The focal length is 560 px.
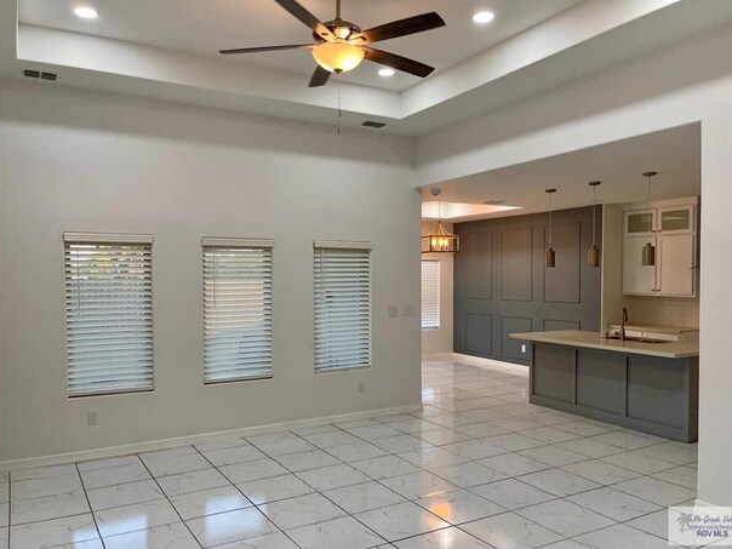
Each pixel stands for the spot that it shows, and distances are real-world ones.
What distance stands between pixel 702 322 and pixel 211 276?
4086 millimetres

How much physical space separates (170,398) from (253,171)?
7.56ft

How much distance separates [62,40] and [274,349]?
322cm

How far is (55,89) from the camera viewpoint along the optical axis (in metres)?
4.74

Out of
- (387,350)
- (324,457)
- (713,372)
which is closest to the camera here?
(713,372)

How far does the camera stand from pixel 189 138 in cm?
530

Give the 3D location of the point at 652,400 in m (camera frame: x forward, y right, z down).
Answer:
(5.56, 2.84, 1.25)

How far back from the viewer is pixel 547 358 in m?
6.73

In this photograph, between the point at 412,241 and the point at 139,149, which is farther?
the point at 412,241

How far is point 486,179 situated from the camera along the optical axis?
5.93 metres

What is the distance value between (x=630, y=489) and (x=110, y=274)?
4563 millimetres

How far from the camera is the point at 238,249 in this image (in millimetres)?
5570

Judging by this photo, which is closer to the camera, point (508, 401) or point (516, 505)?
point (516, 505)

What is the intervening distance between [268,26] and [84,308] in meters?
2.82

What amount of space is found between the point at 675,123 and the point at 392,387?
3953 millimetres

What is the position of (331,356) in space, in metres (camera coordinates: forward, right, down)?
(6.10, -0.37, 0.89)

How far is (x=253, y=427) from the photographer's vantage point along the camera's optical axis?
221 inches

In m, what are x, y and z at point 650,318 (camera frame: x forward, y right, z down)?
(8.19, 4.14, 0.64)

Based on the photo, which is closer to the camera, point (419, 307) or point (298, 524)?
point (298, 524)

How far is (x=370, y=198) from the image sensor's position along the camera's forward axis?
629cm

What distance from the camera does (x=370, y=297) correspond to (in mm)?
6305

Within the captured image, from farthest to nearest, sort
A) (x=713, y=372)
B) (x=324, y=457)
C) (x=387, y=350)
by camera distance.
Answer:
(x=387, y=350)
(x=324, y=457)
(x=713, y=372)

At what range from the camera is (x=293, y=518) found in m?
3.64
